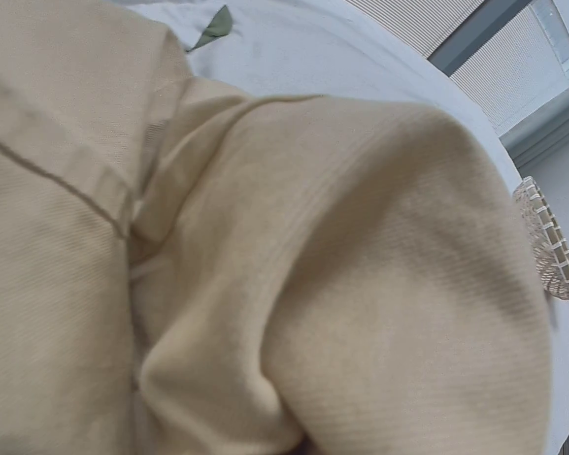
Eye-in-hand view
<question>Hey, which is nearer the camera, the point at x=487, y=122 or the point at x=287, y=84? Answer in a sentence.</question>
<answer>Between the point at x=487, y=122 and the point at x=287, y=84, the lens is nearest to the point at x=287, y=84.</answer>
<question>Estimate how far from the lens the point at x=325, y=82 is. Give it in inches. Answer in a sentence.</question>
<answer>The camera's distance to the point at x=325, y=82 comes out to 11.4 inches.</answer>
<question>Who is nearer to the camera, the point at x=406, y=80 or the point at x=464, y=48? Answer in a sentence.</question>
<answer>Of the two, the point at x=406, y=80 and the point at x=464, y=48, the one nearest the camera is the point at x=406, y=80.</answer>
